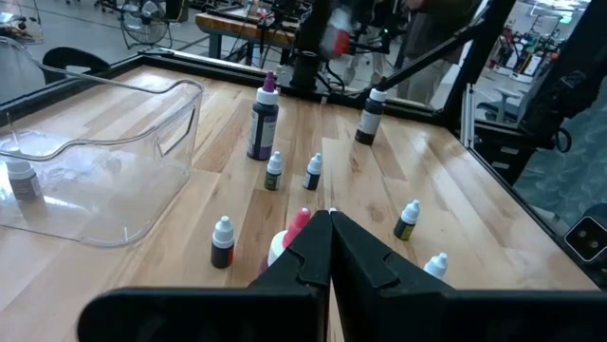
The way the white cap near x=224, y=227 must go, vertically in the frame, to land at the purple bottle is up.
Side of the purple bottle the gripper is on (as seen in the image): right
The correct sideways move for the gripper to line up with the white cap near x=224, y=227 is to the left.
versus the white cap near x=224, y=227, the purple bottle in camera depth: farther
